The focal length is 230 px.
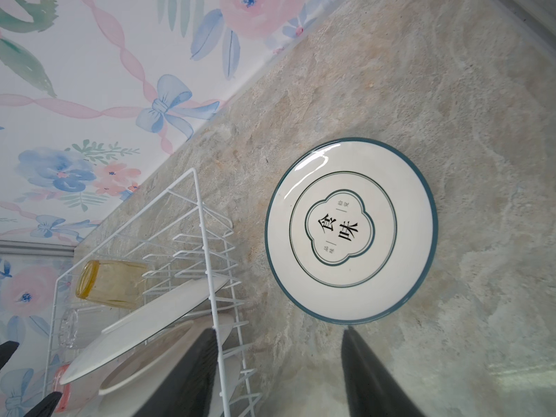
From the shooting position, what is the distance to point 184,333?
0.273 m

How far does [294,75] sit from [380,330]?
0.363 m

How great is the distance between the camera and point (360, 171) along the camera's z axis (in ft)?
0.912

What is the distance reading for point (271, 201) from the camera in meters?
0.325

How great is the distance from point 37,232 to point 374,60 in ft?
3.222

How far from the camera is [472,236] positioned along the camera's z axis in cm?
21.7

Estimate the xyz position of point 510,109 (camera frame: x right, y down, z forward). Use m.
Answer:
(0.220, -0.088, 0.220)

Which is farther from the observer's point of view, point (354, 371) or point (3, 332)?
point (3, 332)

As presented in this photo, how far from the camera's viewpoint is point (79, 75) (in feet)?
1.285

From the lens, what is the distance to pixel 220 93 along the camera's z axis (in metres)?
0.484

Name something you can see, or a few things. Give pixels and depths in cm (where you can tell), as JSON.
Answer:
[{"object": "yellow tumbler", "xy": [111, 283], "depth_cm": 40.9}, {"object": "printed plate", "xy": [351, 230], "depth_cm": 27.5}, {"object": "clear tumbler", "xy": [71, 327]}]

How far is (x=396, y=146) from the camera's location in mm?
269

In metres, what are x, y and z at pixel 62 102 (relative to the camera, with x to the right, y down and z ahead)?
(-0.389, -0.179, 0.421)

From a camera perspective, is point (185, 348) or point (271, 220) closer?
point (185, 348)

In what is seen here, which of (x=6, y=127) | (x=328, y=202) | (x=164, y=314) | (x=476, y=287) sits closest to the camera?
(x=476, y=287)

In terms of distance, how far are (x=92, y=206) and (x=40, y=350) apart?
429mm

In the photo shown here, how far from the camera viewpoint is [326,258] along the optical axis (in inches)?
11.20

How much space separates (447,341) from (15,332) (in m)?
1.030
